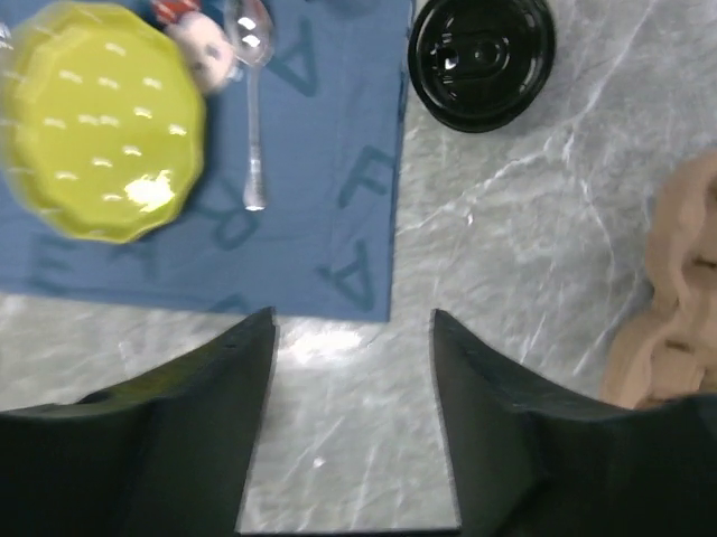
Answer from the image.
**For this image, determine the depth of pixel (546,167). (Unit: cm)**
Roughly 34.4 cm.

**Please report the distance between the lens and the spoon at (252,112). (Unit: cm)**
Somewhere near 36.5 cm.

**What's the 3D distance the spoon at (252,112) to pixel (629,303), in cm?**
Looks like 34.5 cm.

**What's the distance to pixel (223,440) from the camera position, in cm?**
About 9.7 cm.

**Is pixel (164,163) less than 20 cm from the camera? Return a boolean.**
False

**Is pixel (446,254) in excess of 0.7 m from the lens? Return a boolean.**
False

